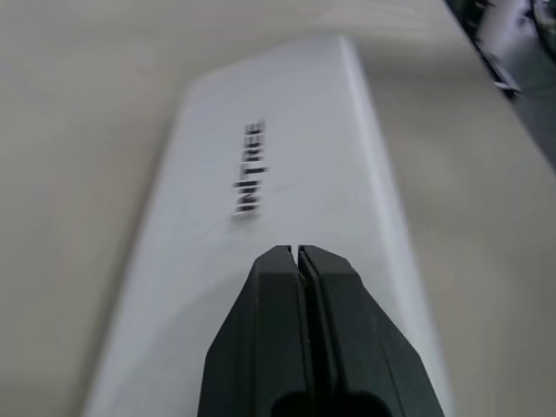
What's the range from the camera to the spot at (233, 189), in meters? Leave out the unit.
0.134

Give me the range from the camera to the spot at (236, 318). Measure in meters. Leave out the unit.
0.068

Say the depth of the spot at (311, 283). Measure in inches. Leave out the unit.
3.0

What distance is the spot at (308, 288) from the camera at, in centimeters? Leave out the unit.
7.8

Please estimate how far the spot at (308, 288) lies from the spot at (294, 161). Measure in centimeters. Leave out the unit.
6.5

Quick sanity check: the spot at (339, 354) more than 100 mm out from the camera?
no

